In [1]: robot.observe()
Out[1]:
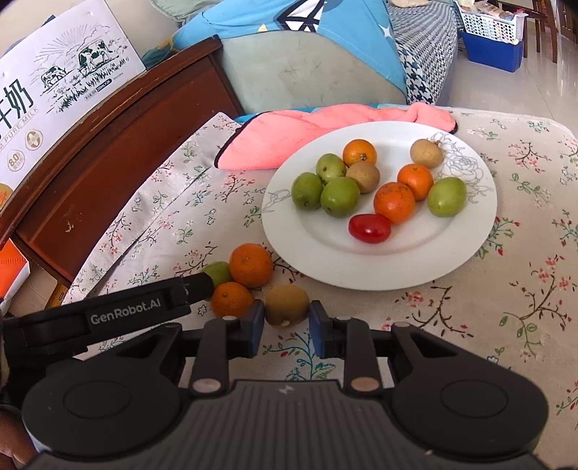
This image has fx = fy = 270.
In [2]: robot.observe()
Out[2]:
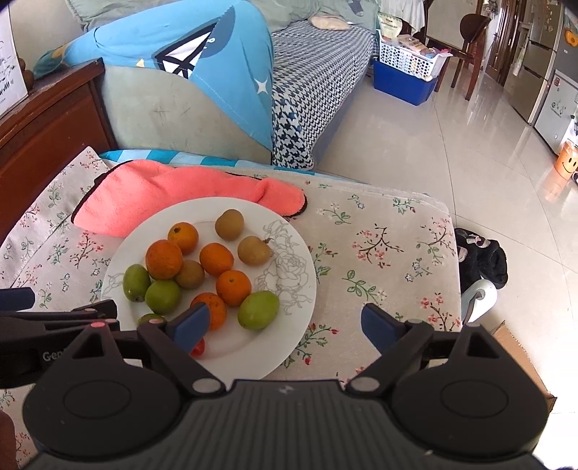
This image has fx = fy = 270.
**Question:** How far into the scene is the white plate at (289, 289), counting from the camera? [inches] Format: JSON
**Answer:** {"estimate_in": 9.0}

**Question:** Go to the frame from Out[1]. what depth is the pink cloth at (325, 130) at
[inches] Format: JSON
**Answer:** {"estimate_in": 11.3}

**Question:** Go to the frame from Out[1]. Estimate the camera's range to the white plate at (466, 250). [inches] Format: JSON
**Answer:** {"estimate_in": 5.7}

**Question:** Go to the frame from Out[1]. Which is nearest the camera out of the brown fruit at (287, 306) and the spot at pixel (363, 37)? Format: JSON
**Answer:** {"estimate": "brown fruit at (287, 306)"}

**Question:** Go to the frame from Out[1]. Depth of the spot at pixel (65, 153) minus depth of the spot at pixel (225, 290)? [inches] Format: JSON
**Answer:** {"estimate_in": 2.5}

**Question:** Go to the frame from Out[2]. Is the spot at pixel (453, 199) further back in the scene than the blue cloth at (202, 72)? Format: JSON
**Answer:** {"estimate": true}

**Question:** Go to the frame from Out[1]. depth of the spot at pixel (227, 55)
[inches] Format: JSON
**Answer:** {"estimate_in": 15.8}

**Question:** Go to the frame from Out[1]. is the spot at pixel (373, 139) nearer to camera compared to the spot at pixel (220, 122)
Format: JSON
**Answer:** {"estimate": true}

